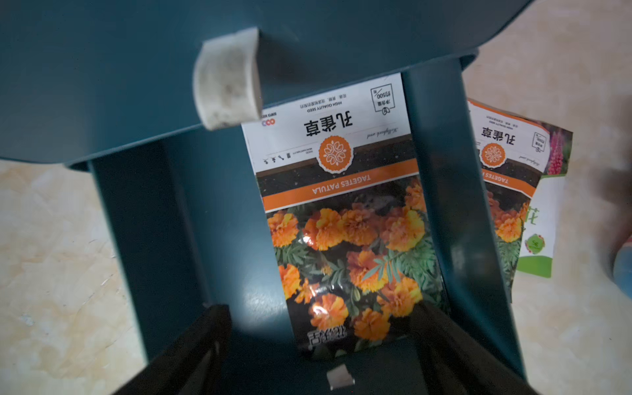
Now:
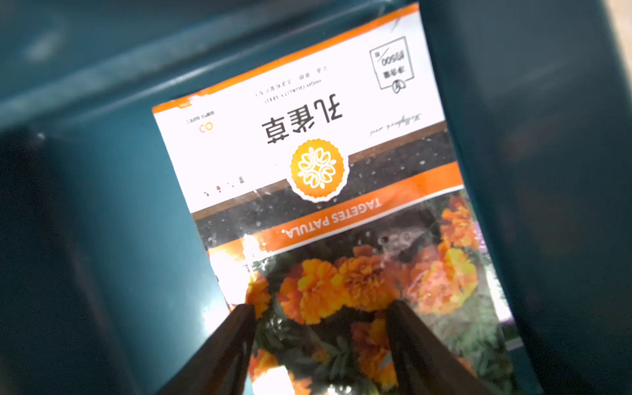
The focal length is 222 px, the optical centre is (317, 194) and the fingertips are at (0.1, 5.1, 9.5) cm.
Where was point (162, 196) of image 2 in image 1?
[235, 162]
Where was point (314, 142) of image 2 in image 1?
[334, 137]
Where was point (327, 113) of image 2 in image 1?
[343, 122]
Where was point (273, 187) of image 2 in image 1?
[307, 162]
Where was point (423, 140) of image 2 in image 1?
[398, 143]
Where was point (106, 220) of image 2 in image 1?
[195, 163]
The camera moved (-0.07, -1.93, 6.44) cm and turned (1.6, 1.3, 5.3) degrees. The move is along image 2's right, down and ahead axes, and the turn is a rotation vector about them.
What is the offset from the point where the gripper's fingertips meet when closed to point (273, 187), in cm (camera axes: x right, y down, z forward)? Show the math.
Same point in image 1: (307, 162)
Lens distortion: small, but non-square pixels can throw off triangulation
Depth by eye: about 9.3 cm
Right of the camera = (x - centre x) * depth / focal length = (273 - 317) * 9.3 / 222 = -1.8 cm
Down from the camera = (y - centre y) * depth / focal length = (187 - 194) * 9.3 / 222 = -0.3 cm
From the fingertips = (right, down, depth) - fingertips = (-1.8, -0.3, 9.3) - (0.1, 5.1, 9.5) = (-1.9, -5.4, -0.2) cm
Between the fingers? no
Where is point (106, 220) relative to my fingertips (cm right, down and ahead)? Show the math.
Same point in image 1: (195, 163)
Lens distortion: small
With the camera's turn undone = (195, 163) rotated by (-1.6, -1.3, -5.3) degrees = (187, 181)
Parallax in x = 187 - 106 = 81 px
Pixels from centre = 187 - 317 = -130 px
Depth = (focal length * move right - pixels from centre * move ahead) / parallax = (222 * (-0.07) - (-130) * 6.44) / 81 = (-15.54 - (-837.2)) / 81 = 821.66 / 81 = 10.1 cm
Right of the camera = (x - centre x) * depth / focal length = (106 - 317) * 10.1 / 222 = -9.6 cm
Down from the camera = (y - centre y) * depth / focal length = (220 - 194) * 10.1 / 222 = 1.2 cm
From the fingertips = (right, down, depth) - fingertips = (-9.6, 1.2, 10.1) - (0.1, 5.1, 9.5) = (-9.7, -3.9, 0.6) cm
Between the fingers? no
